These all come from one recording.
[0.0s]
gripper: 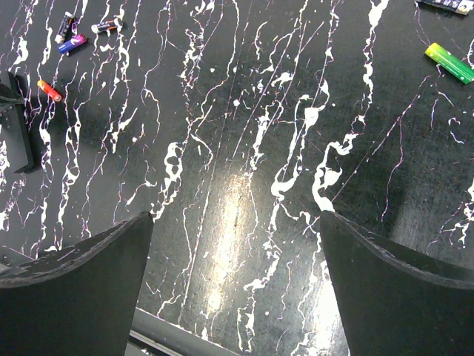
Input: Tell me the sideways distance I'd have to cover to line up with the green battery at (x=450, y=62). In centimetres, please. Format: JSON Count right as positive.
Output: {"right_cm": 17.5}
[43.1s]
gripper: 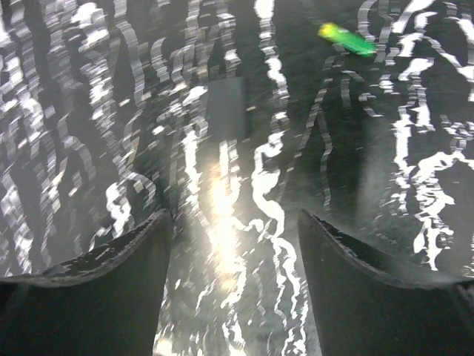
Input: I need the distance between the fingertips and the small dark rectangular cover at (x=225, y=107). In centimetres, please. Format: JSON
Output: {"result_cm": 15.2}
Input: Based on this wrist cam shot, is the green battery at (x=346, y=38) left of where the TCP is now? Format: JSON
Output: {"result": false}
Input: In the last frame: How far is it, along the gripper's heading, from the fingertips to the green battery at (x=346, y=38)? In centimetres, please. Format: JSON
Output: {"result_cm": 15.5}
